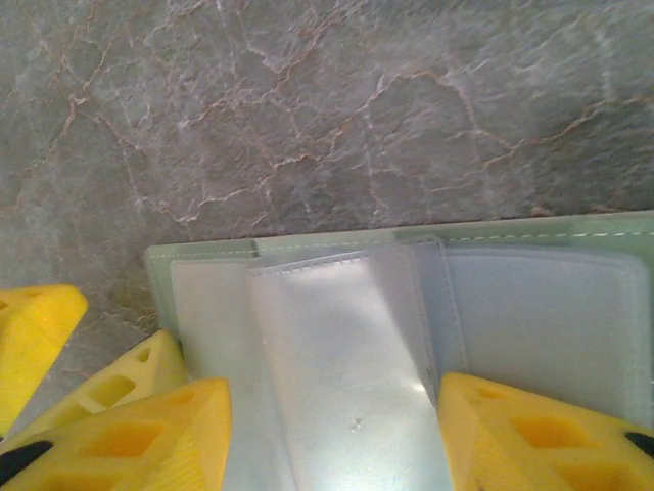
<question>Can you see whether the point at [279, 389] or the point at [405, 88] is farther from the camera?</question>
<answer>the point at [279, 389]</answer>
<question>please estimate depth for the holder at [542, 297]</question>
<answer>81 mm</answer>
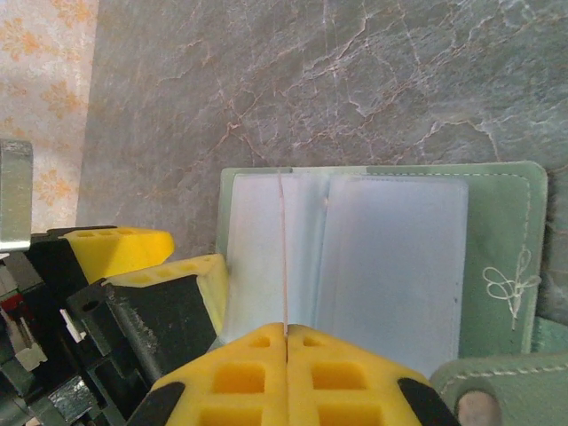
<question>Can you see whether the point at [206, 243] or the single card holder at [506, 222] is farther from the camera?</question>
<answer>the point at [206, 243]</answer>
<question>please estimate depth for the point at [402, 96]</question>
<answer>129 mm</answer>
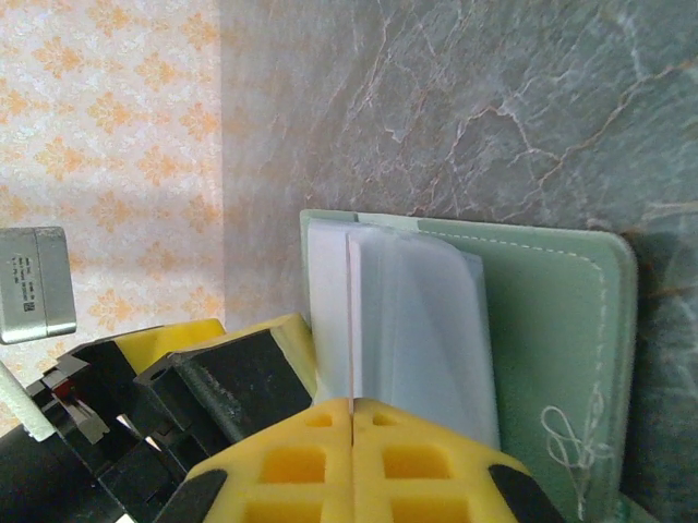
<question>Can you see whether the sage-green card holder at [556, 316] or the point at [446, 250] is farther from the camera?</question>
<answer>the point at [446, 250]</answer>
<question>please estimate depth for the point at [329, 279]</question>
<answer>164 mm</answer>
